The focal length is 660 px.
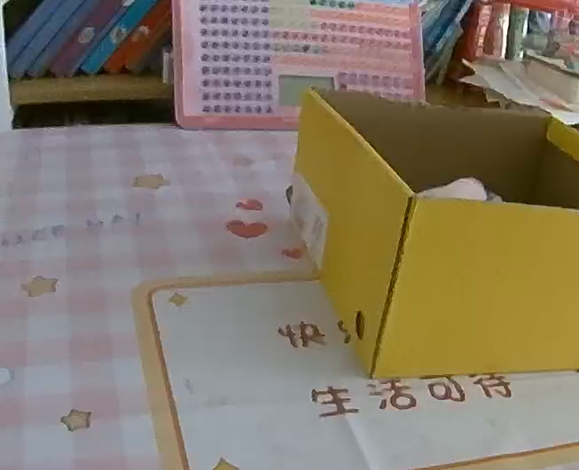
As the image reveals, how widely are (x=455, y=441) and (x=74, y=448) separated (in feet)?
0.683

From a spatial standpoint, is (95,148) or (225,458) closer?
(225,458)

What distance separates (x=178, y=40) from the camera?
2.506 ft

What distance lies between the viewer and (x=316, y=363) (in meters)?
0.396

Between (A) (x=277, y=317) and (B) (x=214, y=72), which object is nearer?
(A) (x=277, y=317)

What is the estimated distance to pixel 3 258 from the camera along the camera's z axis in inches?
18.53

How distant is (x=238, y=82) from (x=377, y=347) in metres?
0.488

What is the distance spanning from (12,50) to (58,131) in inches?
6.12

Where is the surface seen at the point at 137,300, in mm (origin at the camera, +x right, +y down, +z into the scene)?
(-102, 43, 437)

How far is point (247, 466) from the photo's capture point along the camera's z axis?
0.313 metres

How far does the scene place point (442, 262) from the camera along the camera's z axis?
0.358 m

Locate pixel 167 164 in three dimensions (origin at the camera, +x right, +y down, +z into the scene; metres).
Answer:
(-0.121, -0.073, 0.665)

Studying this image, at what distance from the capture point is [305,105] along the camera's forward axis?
1.704 ft

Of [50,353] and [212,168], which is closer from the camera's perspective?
[50,353]

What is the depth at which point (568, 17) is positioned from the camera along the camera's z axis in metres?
0.948

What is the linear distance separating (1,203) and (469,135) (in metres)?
0.417

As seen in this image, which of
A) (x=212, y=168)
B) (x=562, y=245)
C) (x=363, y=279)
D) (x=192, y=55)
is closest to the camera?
(x=562, y=245)

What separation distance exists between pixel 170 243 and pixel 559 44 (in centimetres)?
73.4

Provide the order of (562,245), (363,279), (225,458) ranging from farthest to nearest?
(363,279) > (562,245) > (225,458)

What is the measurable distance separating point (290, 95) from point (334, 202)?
37.7 centimetres

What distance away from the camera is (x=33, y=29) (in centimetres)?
78.3

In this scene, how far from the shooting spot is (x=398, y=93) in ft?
2.768

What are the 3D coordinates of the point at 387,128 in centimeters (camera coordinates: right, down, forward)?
(8.3, -9.1, 55.0)
